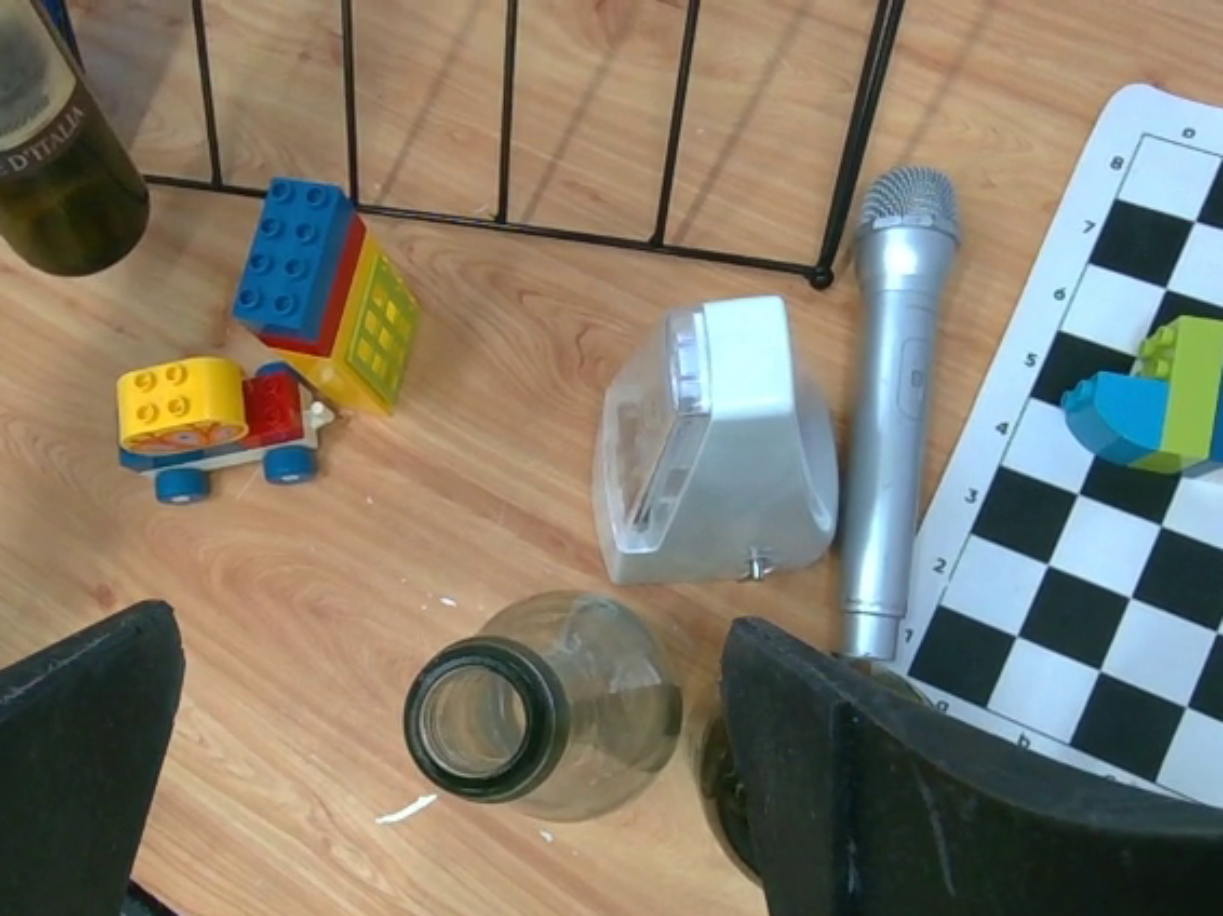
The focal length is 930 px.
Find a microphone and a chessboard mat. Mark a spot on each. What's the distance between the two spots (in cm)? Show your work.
Microphone: at (889, 413), depth ≈ 42.5 cm
Chessboard mat: at (1219, 586), depth ≈ 41.5 cm
Offset across the image ≈ 16.6 cm
Depth offset = 42.5 − 41.5 = 1.0 cm
Distance = √(offset across the image² + depth offset²) = √(16.6² + 1.0²) = 16.6 cm
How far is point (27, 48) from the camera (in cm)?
37.0
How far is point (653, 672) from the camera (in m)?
0.313
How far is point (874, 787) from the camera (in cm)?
8.9
